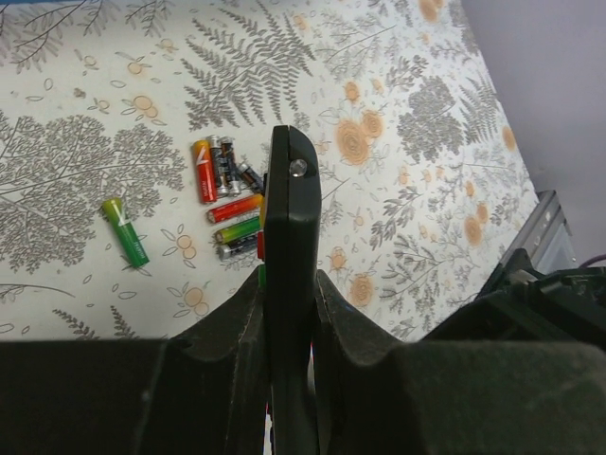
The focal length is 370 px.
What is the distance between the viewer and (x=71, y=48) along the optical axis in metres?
0.22

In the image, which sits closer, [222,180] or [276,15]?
[222,180]

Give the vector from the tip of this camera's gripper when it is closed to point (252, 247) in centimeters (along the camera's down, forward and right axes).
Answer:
(-0.6, 12.1, -3.0)

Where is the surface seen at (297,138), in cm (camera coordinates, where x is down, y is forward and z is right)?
(-2.6, 10.5, 0.1)

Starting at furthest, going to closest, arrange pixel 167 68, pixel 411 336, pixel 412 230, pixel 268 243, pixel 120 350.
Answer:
pixel 412 230 → pixel 411 336 → pixel 167 68 → pixel 268 243 → pixel 120 350

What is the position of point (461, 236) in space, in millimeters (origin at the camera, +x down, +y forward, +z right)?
(7, 452, 203)

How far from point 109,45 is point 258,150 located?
12.1 cm

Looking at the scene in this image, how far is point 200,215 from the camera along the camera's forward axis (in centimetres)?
25.5

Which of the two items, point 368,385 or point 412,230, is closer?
point 368,385

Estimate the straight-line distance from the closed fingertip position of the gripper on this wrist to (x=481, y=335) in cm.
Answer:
8.6

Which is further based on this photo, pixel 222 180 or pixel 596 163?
pixel 596 163

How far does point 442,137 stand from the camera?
0.46 metres

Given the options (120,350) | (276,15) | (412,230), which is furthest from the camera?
(412,230)

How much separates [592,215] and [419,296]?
463 millimetres

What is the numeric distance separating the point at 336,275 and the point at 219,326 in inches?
9.50

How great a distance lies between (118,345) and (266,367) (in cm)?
7.6

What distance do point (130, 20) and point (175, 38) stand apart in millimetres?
31

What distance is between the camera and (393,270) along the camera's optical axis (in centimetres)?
36.6

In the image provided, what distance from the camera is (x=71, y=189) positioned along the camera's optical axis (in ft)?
0.69

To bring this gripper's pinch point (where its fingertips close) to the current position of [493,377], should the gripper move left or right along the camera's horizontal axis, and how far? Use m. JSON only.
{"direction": "right", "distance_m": 0.018}

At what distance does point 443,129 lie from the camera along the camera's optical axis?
0.47 meters

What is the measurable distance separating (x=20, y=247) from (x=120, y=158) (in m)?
0.07

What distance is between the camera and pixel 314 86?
34.2cm

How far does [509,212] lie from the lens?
21.40 inches

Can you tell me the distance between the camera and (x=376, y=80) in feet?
1.31

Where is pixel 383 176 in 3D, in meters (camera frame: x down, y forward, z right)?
(-0.055, 0.379, 0.089)

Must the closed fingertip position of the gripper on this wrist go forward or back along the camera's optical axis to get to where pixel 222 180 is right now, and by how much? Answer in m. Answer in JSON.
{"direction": "forward", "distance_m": 0.110}
